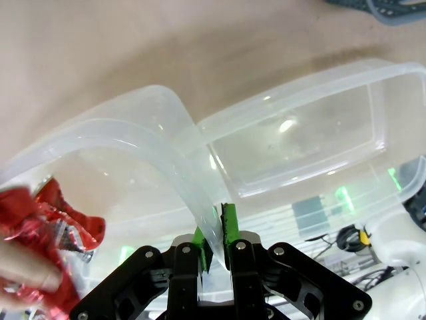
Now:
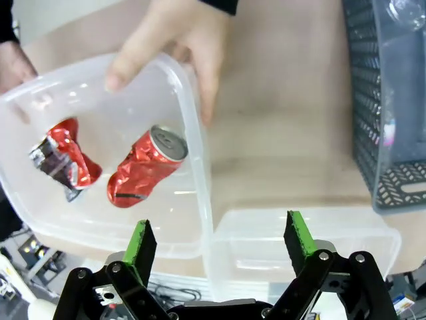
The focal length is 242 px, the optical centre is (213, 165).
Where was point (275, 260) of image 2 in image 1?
[286, 171]
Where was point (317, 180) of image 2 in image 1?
[292, 40]
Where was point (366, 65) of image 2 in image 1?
out of view
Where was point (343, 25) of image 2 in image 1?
out of view
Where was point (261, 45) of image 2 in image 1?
out of view
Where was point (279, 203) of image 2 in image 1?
[257, 88]
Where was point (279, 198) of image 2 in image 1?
[255, 81]
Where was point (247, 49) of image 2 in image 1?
out of view
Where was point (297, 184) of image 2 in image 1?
[268, 53]
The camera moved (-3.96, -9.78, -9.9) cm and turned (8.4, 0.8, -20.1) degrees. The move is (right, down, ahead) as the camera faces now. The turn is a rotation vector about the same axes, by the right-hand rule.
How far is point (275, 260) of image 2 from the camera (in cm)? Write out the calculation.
Same point in image 1: (286, 171)
Lens distortion: too large to triangulate
Depth ≈ 47.2 cm
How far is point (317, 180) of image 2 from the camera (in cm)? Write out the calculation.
Same point in image 1: (292, 40)
Lens distortion: too large to triangulate
Depth ≈ 37.8 cm
